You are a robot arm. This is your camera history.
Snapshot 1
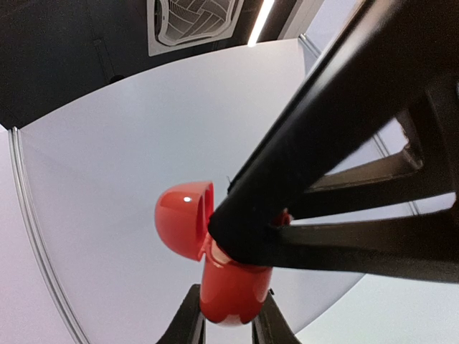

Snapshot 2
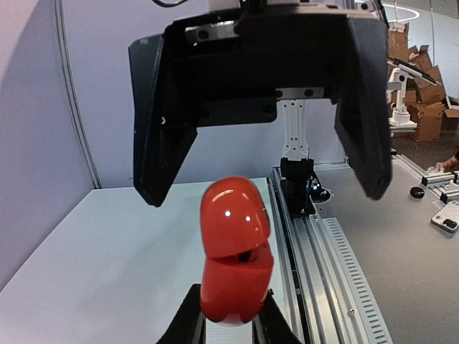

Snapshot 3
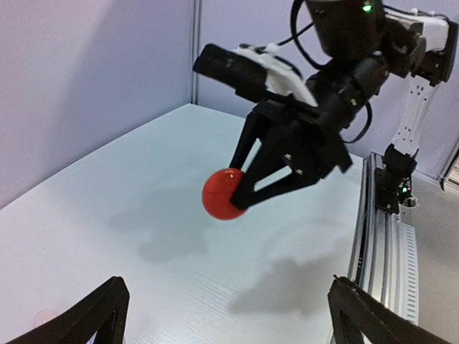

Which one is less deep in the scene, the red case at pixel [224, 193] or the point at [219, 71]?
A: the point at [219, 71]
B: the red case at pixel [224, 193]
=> A
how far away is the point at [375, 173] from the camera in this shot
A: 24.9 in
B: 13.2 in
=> A
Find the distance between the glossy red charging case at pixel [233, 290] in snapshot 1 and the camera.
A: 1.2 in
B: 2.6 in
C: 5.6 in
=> B
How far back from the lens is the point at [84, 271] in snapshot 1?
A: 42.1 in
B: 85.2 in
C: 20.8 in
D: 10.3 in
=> C
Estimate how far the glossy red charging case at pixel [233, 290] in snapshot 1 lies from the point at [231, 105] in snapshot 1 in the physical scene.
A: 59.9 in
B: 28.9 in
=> B
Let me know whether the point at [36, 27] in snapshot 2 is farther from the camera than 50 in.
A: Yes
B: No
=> B
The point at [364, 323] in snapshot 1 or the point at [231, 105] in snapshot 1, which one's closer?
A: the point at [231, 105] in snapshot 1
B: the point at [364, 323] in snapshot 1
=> B
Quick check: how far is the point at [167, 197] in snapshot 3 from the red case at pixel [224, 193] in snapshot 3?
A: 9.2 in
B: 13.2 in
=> B
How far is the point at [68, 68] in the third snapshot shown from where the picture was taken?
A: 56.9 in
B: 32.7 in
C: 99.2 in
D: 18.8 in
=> D
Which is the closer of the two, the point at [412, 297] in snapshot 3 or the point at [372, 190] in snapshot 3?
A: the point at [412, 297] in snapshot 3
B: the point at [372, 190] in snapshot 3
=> A
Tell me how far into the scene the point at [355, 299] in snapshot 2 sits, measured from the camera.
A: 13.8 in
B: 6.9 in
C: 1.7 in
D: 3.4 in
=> A
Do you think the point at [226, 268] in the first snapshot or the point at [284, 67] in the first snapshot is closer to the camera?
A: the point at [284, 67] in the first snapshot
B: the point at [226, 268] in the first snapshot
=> B
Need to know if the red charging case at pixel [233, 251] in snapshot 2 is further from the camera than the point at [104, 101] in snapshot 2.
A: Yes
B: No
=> B
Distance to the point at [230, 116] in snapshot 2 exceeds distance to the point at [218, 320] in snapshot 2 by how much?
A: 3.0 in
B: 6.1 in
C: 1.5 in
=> A
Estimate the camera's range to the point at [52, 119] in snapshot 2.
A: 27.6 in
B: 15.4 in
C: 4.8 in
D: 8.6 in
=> A
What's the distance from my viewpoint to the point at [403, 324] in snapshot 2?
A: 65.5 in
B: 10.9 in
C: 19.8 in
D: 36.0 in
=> B
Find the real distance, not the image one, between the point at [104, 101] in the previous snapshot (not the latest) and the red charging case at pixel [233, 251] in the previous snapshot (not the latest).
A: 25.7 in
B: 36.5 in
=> B
